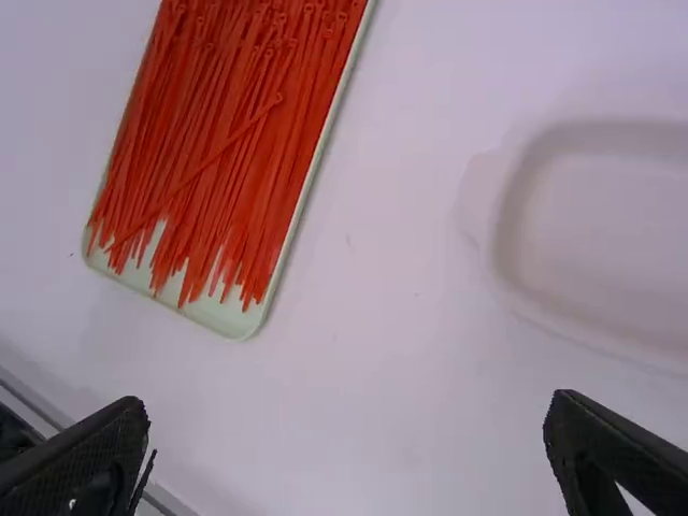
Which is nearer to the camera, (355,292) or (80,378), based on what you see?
(355,292)

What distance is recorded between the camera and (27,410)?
0.459 meters

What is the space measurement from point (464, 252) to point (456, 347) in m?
0.073

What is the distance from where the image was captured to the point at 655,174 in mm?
278

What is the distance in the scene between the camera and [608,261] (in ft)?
0.928

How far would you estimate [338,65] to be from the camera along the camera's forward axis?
375 mm

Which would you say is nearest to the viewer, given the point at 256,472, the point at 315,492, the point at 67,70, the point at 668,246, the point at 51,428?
the point at 668,246

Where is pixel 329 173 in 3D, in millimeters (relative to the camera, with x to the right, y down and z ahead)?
(-14, -80, 376)

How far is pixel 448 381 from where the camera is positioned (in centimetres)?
31.7

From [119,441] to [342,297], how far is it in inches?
10.92

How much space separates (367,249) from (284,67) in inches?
7.60

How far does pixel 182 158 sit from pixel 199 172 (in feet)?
0.101

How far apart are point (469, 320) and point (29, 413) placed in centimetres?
47.4

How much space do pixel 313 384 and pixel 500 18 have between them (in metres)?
0.335

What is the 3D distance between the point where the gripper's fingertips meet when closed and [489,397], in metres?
0.242

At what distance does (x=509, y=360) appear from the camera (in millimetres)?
303

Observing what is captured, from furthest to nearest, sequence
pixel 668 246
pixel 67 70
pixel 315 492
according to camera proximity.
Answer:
pixel 67 70
pixel 315 492
pixel 668 246

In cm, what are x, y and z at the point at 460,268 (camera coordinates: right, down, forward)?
(8.8, 0.4, 32.3)

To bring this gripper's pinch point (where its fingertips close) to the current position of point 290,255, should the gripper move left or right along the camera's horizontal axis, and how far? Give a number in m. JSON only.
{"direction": "left", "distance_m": 0.050}

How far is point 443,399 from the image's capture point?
31.7cm

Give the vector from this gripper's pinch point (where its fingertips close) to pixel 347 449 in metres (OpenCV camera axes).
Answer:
(0.001, 0.117, 0.247)

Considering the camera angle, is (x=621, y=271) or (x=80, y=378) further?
(x=80, y=378)

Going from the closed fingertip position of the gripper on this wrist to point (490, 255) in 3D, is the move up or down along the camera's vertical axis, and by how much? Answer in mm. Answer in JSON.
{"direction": "up", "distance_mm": 40}

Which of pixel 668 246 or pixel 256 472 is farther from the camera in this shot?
pixel 256 472

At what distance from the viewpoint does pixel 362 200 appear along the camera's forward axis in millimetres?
362

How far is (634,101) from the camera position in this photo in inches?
11.41

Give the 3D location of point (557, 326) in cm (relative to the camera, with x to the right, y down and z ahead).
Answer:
(13.1, 3.9, 25.9)
